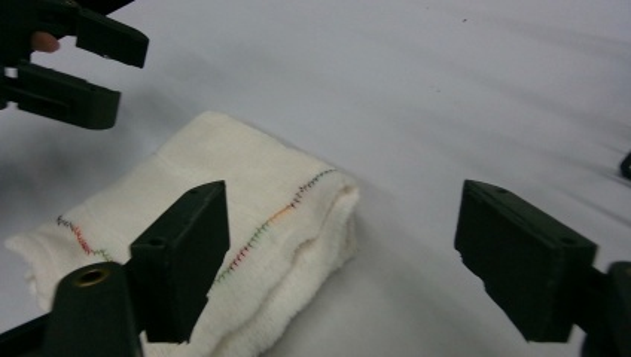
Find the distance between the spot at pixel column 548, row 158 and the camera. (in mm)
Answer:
167
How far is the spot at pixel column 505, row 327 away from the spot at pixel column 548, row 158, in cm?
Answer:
9.2
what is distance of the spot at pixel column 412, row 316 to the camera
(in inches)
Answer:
5.4
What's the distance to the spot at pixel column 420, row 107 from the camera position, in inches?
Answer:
8.0
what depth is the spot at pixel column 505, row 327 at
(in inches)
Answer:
5.0
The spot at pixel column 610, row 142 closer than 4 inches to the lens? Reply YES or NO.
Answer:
NO.
